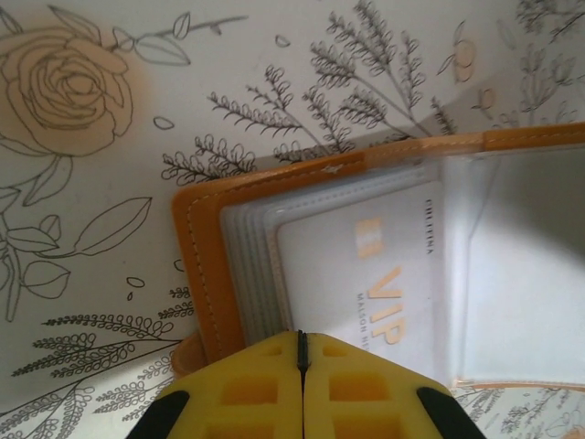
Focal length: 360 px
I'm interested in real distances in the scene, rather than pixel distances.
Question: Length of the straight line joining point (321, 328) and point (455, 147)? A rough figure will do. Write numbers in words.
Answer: seven centimetres

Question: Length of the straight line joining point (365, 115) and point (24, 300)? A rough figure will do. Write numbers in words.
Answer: ten centimetres

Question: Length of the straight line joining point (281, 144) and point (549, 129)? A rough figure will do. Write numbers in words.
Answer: ten centimetres

